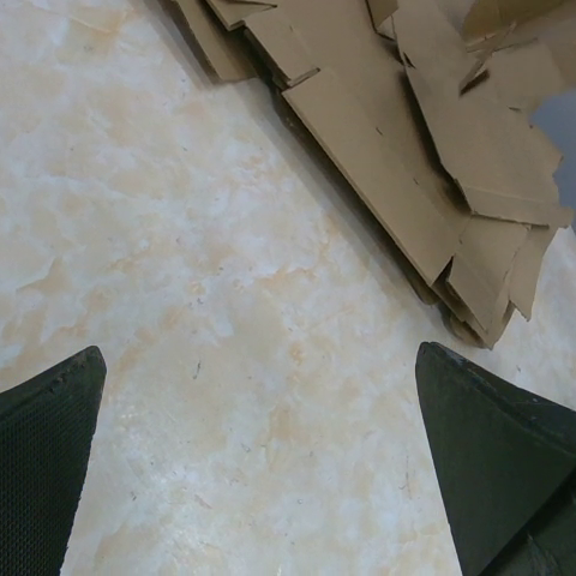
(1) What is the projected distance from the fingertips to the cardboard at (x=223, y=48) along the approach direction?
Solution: 29.0 cm.
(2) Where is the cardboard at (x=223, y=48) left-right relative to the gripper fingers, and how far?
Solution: Left by 2.9 cm.
